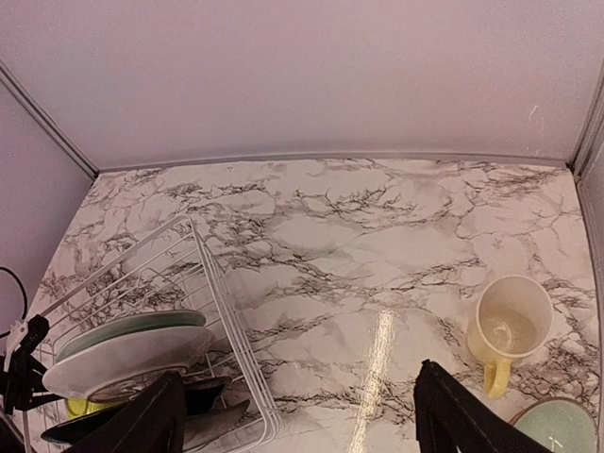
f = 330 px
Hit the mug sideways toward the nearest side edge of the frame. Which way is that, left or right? right
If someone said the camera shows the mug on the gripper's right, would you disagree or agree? agree
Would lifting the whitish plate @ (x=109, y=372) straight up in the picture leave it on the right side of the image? no
